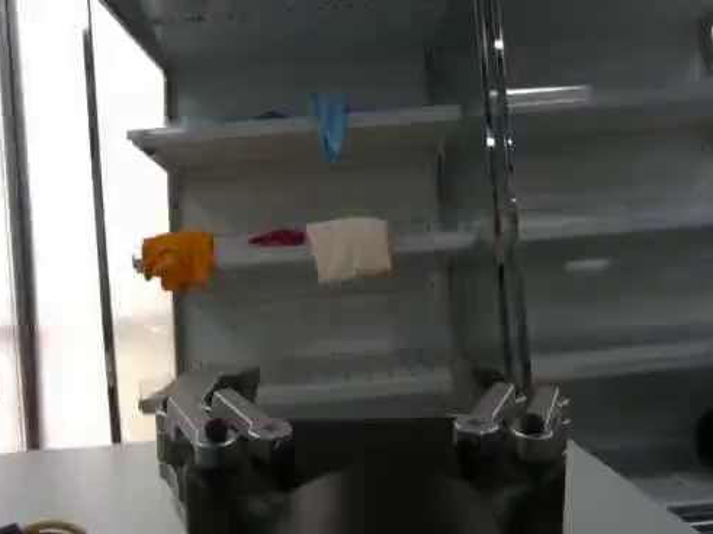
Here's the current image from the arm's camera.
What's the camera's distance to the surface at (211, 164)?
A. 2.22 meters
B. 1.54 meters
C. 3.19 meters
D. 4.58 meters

B. 1.54 meters

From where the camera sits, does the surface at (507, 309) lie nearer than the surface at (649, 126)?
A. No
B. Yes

B. Yes

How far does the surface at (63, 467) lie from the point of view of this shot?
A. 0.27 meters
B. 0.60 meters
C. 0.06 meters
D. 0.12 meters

B. 0.60 meters

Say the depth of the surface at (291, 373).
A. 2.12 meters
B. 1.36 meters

B. 1.36 meters

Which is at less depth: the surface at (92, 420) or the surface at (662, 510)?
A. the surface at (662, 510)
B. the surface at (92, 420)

A. the surface at (662, 510)

